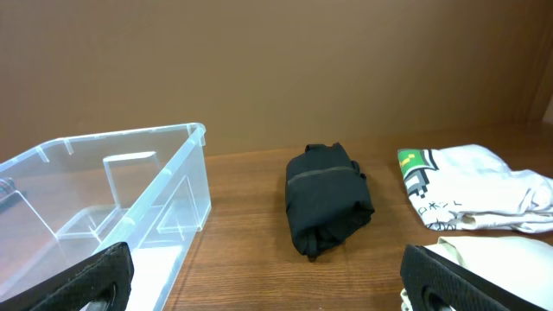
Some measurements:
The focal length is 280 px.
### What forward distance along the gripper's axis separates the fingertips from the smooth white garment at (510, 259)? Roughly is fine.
~10 cm.

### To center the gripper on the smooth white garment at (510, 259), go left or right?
Right.

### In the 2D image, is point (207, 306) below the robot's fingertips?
Yes.

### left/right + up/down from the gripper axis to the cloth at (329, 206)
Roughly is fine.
6 cm to the right; 12 cm down.

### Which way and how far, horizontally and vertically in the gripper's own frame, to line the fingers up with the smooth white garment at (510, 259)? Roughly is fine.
19 cm to the right; 10 cm down.

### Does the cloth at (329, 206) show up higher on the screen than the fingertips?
Yes.

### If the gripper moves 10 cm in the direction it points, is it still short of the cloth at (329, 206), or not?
Yes.

